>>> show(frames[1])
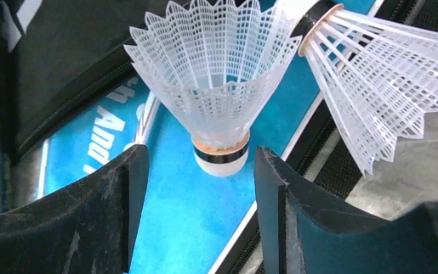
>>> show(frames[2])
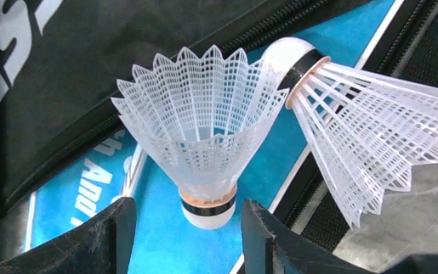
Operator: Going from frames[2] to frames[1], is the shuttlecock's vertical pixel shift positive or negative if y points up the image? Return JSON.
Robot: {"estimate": "positive"}
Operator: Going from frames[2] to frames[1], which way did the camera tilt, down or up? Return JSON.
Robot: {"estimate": "down"}
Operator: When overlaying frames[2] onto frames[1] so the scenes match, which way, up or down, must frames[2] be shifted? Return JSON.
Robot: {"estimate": "up"}
